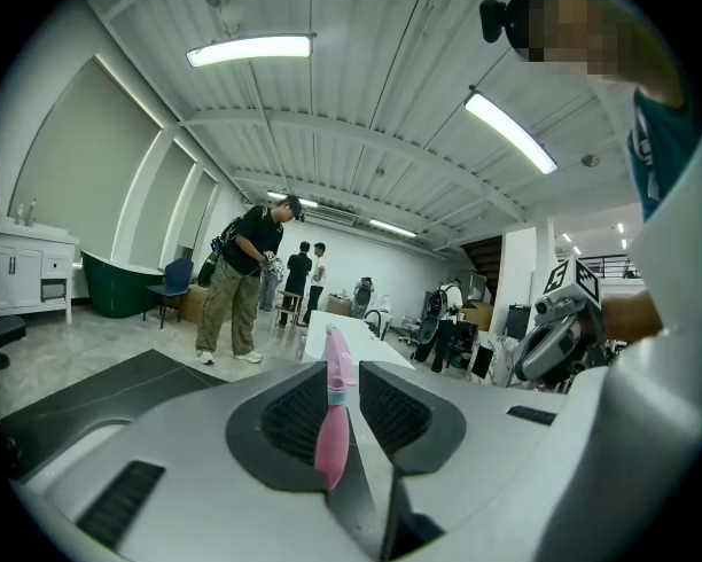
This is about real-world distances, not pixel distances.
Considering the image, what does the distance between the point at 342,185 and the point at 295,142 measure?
1.38 meters

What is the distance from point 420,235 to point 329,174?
2853mm

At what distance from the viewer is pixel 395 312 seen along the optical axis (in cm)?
526.2

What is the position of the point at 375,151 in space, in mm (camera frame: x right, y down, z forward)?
(385, -1996, 2286)

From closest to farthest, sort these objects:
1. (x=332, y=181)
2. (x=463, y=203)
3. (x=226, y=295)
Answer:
(x=226, y=295) < (x=463, y=203) < (x=332, y=181)

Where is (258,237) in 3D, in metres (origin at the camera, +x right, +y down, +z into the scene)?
(-0.884, -0.410, 1.513)

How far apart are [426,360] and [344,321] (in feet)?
6.55

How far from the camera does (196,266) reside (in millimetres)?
3336

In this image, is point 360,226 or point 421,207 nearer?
point 421,207

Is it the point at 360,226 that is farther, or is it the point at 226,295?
the point at 360,226

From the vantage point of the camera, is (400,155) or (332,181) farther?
(332,181)

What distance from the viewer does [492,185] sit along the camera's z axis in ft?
7.05

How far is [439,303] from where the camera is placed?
2.94 meters

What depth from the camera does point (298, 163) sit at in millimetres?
2942

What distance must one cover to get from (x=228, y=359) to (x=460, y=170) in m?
3.93

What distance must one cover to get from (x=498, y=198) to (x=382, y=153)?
207.0 cm

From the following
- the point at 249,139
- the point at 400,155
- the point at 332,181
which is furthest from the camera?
the point at 332,181

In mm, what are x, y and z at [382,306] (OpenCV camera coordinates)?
(954, 786, 5167)

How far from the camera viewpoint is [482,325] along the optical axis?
304.3 cm

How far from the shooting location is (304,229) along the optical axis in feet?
16.41

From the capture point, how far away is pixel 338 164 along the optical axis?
2.81m

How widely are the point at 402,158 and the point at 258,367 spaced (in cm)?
343.7

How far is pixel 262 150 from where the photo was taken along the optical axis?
102.88 inches
